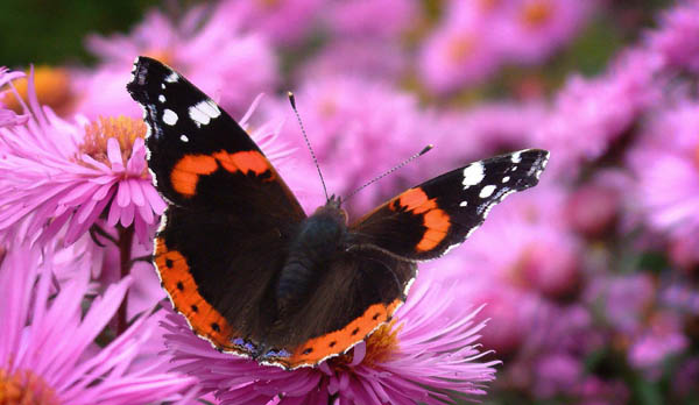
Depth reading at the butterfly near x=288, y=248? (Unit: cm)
Around 16.1 centimeters.
